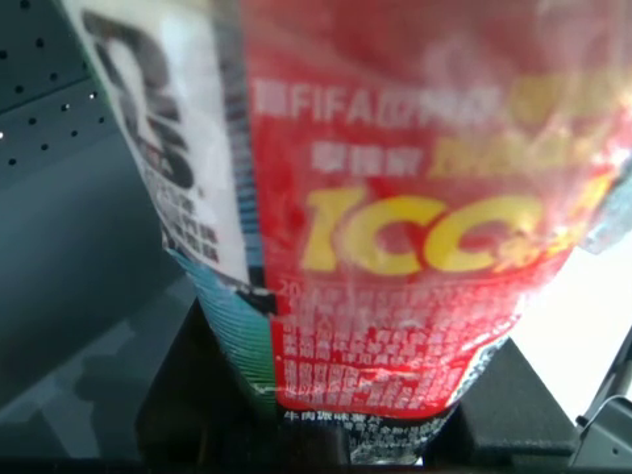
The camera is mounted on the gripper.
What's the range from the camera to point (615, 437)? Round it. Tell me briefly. The camera is 41 cm from point (615, 437).
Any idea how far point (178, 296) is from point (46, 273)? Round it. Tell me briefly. Looks like 9 cm.
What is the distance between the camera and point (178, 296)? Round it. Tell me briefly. Estimated at 28 cm.
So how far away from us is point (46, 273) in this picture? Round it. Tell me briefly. I'd say 27 cm.
